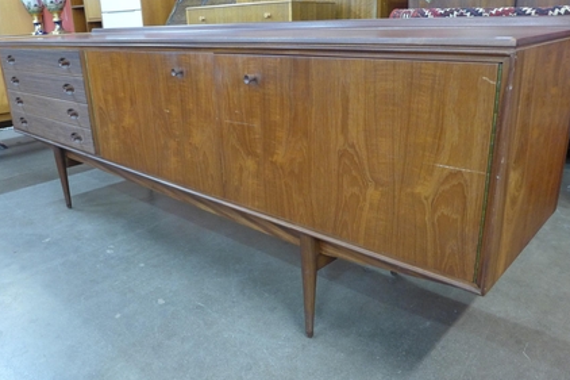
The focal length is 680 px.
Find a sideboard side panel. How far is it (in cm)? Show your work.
Location: (531, 150)
Edge pixels: (488, 288), (558, 42)
Span in pixels = sqrt((558 - 488)^2 + (288 - 42)^2) = 256 px
Physical span ≈ 55.7 cm
Depth = focal length * physical span / span in pixels = 680 * 55.7 / 256 = 148.0 cm
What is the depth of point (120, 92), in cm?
215.9
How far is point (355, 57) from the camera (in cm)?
146.3
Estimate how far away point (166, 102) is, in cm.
197.9
